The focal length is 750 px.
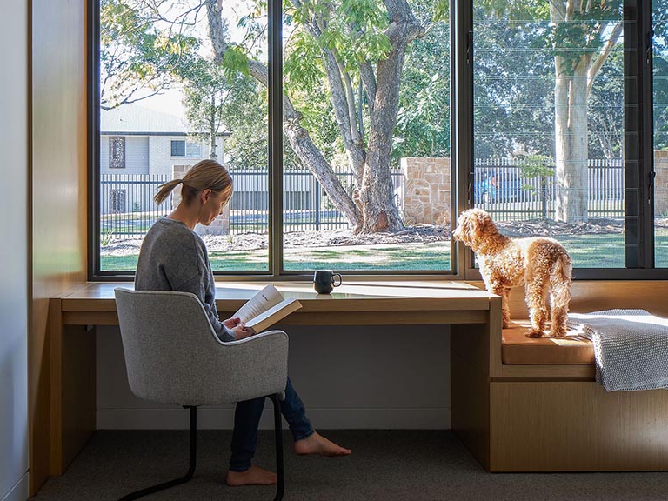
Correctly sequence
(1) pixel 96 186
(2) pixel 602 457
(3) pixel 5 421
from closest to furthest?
(3) pixel 5 421 < (2) pixel 602 457 < (1) pixel 96 186

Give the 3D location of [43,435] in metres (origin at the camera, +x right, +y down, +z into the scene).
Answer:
(-1.12, 0.71, 2.89)

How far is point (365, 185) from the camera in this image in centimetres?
375

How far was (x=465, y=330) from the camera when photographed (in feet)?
10.9

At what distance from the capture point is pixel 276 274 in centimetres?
370

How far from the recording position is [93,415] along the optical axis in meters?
3.54

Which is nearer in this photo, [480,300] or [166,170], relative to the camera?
[480,300]

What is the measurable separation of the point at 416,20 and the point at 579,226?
1296 mm

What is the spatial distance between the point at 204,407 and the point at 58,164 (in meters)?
1.31

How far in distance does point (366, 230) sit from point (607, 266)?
3.93 feet

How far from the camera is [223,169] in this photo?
2.71 metres

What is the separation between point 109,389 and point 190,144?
1.24 metres

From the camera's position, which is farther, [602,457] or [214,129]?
[214,129]

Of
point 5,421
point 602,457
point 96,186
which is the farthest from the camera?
point 96,186

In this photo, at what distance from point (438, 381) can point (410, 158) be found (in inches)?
43.3

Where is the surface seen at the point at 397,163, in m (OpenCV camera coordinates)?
(0.32, -0.43, 3.75)

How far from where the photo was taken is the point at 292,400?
119 inches

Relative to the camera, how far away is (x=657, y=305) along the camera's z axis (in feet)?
11.7

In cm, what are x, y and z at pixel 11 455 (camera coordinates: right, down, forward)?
(-110, 70, 258)

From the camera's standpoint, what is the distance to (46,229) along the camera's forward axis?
9.53 ft

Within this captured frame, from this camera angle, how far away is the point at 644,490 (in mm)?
2802

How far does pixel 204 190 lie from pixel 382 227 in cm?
129

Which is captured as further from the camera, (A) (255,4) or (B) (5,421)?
(A) (255,4)
